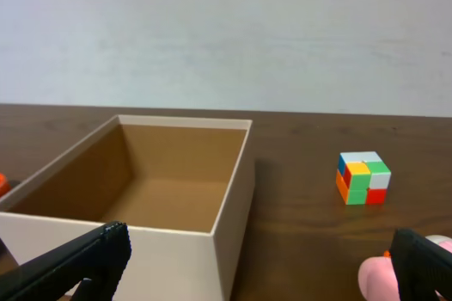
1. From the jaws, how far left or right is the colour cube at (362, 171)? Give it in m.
Roughly 0.124 m right.
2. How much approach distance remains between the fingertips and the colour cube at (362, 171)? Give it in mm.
That'd be 221 mm.
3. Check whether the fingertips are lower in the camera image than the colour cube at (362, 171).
Yes.
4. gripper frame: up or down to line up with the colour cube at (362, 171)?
It's down in the gripper's frame.
